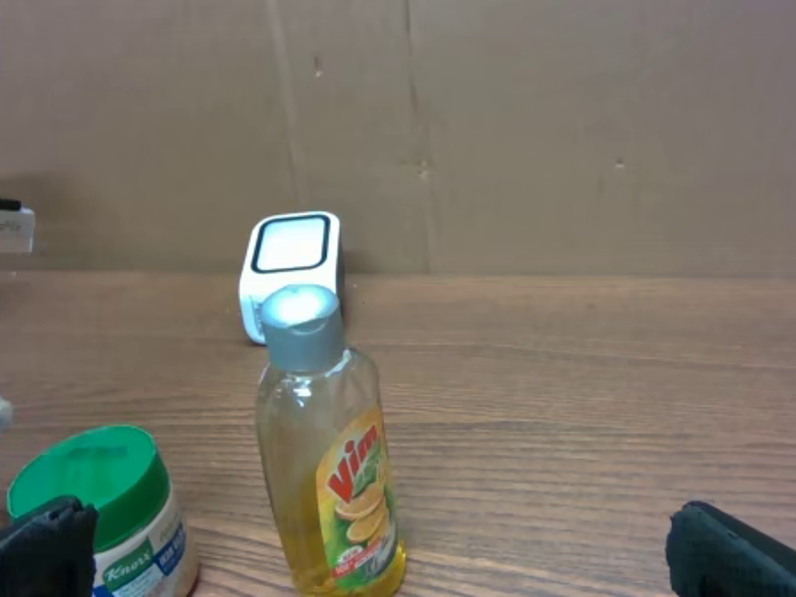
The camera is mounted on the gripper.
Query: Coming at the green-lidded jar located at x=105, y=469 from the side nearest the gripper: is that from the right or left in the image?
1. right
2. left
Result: 1
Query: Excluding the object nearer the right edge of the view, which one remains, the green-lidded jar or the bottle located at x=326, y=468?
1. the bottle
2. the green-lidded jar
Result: 2
